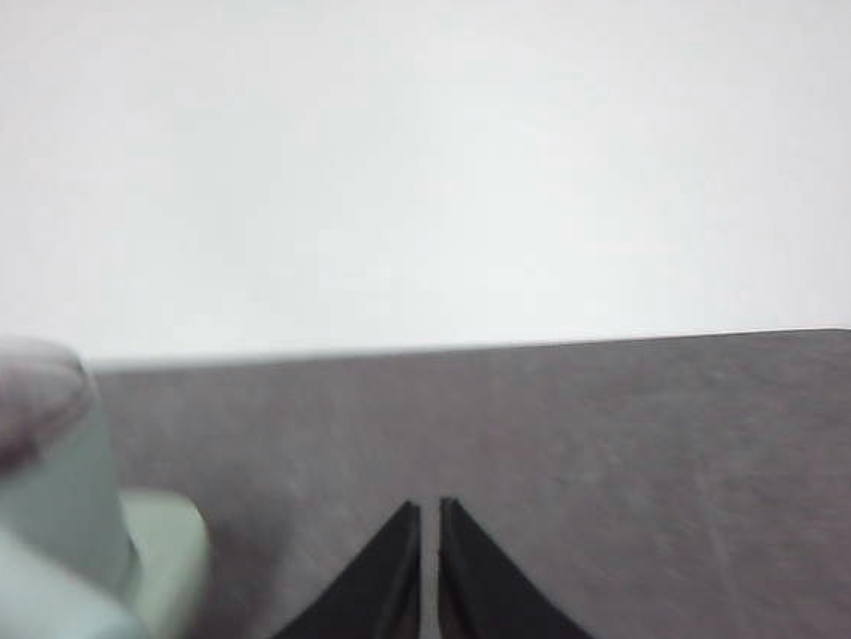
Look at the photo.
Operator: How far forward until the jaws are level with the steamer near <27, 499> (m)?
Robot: Around 0.110 meters
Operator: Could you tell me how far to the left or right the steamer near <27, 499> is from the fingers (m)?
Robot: Left 0.146 meters
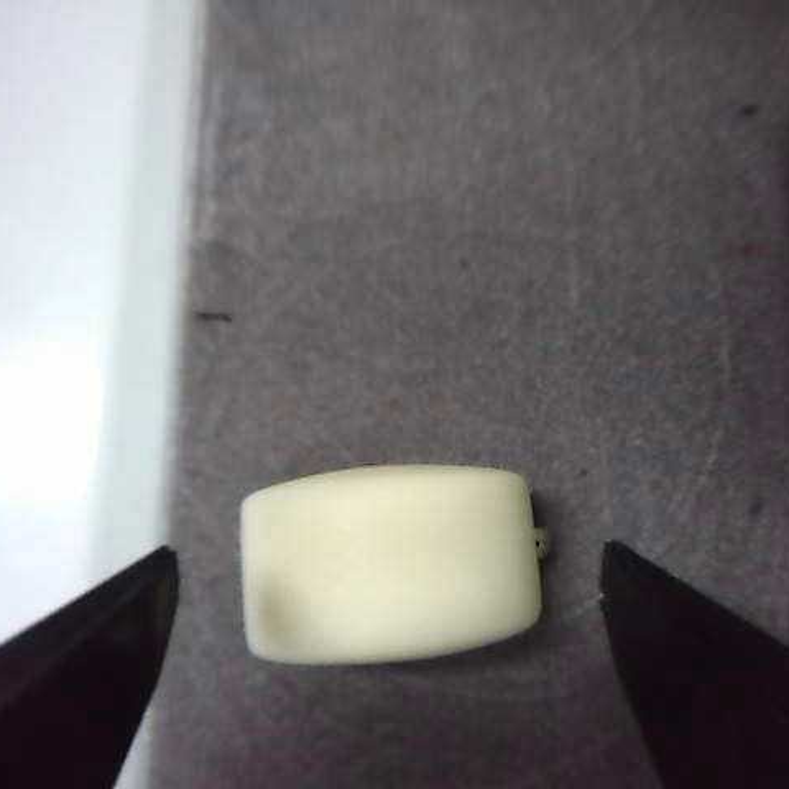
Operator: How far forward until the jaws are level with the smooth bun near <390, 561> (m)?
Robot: Around 0.010 meters
